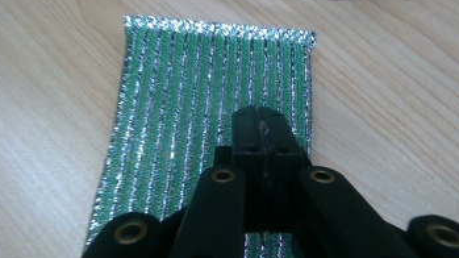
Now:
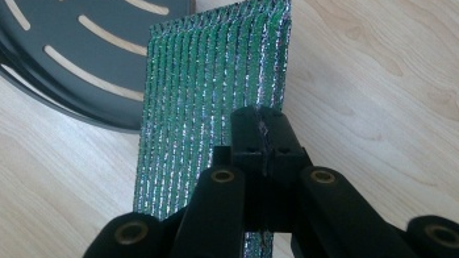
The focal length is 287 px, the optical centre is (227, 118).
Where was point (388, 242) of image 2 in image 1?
on the gripper
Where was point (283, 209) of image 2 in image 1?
on the gripper
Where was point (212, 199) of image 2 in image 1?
on the gripper
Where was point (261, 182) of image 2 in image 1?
on the gripper
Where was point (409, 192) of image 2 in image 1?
out of view
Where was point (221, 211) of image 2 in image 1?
on the gripper
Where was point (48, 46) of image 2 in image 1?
out of view
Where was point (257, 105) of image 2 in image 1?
moved
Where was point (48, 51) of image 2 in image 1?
out of view
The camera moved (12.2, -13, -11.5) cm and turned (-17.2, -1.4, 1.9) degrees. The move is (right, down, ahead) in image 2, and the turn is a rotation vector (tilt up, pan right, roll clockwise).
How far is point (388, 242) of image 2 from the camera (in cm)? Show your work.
Same point in image 1: it moves with the camera, so can't triangulate
Estimated depth ~ 5.1 cm
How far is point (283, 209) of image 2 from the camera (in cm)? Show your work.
Same point in image 1: it moves with the camera, so can't triangulate
Estimated depth ~ 8.0 cm
